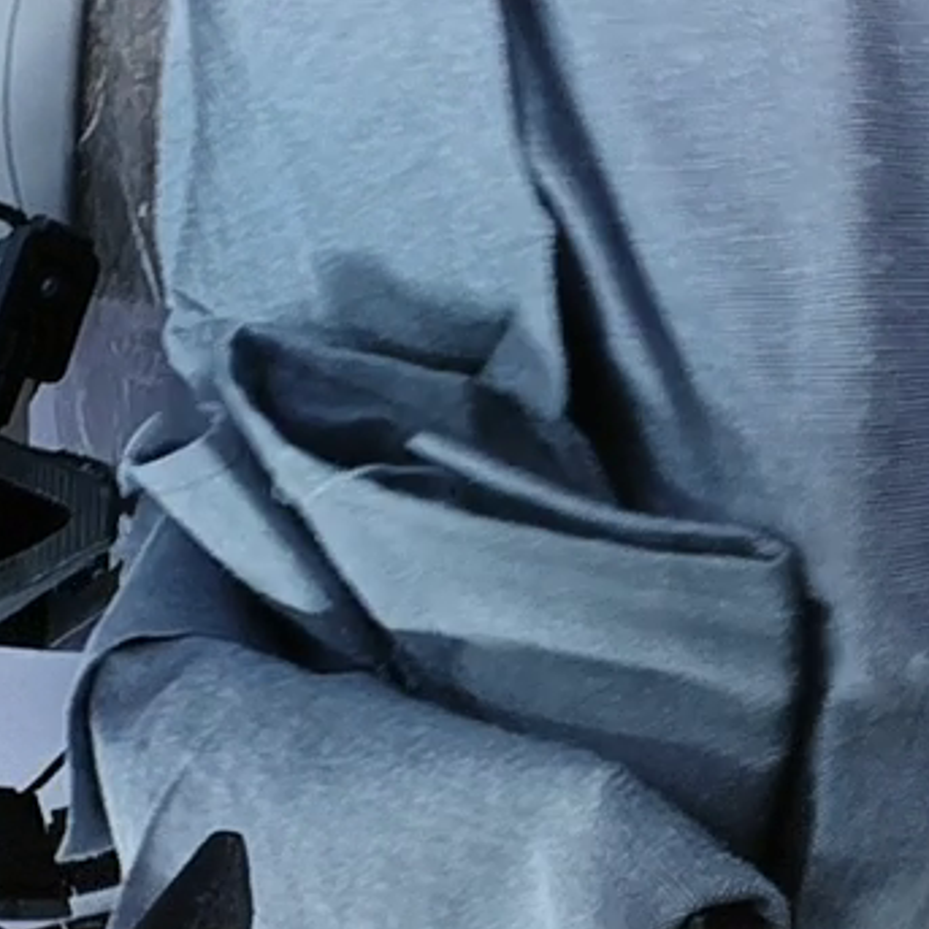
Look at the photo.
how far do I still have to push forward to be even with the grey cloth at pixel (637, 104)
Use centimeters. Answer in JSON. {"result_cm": 4.4}
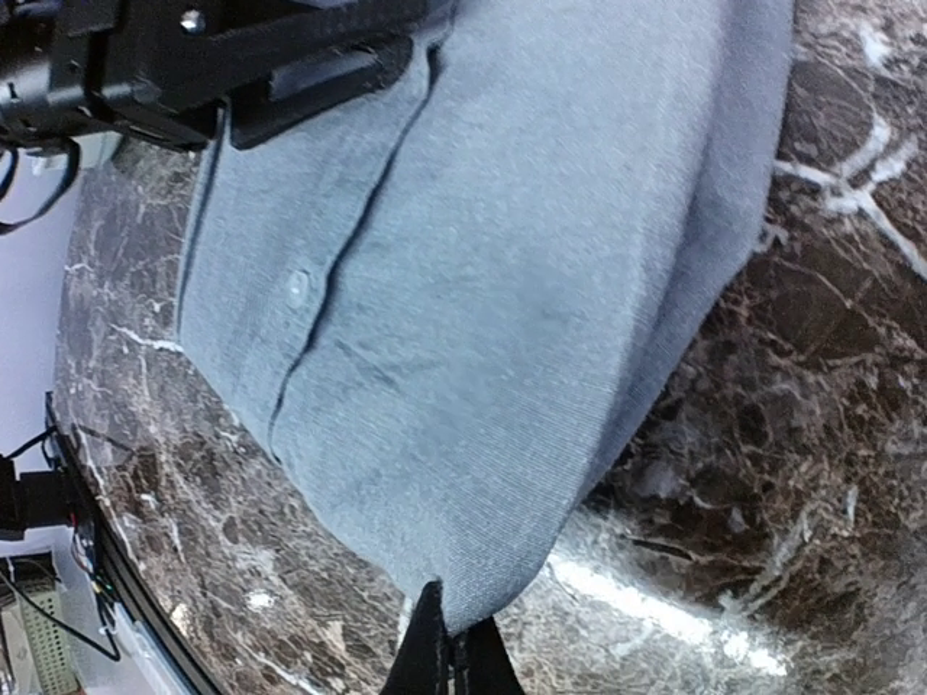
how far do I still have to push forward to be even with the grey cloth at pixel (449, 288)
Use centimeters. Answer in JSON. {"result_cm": 7.7}
